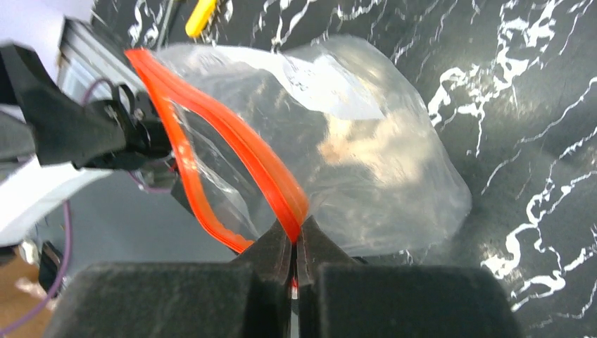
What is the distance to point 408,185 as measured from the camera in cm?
32.9

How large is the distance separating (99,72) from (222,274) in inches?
25.92

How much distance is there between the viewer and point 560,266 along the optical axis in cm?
29.0

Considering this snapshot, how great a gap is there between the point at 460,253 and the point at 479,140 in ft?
0.398

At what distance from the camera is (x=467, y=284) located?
33mm

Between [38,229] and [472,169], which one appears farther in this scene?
[38,229]

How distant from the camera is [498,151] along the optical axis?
0.984 ft

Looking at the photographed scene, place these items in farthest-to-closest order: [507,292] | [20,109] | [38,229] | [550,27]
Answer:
[38,229] > [507,292] > [550,27] > [20,109]

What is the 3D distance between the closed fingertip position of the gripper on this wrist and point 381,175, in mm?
202

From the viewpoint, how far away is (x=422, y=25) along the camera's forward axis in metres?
0.315

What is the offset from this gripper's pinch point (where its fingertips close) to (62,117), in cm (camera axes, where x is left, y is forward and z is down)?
(18.5, 8.9, -6.2)

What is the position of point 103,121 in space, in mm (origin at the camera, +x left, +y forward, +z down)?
(155, 240, -40)

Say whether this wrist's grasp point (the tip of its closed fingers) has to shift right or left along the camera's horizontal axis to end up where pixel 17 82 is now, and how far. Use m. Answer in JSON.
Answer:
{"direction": "left", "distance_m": 0.219}

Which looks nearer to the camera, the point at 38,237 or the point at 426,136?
the point at 426,136

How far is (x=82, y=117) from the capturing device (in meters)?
0.238

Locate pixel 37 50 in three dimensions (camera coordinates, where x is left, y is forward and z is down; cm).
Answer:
(47.8, 55.2, -22.3)

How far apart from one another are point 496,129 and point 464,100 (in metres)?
0.042

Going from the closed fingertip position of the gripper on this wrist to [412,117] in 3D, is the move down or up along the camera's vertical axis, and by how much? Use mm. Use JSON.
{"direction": "up", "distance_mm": 77}

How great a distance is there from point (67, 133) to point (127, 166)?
0.163m

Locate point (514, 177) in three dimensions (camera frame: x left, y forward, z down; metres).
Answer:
(-0.212, 0.297, 0.005)

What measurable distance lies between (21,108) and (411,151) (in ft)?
1.159

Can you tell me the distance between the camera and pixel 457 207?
1.056 feet

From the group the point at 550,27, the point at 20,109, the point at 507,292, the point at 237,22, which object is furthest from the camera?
the point at 237,22

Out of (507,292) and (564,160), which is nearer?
(564,160)

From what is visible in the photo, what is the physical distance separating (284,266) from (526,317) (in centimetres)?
35.2

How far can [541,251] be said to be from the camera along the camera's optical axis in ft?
0.968

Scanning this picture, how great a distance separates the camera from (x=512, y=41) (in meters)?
0.284
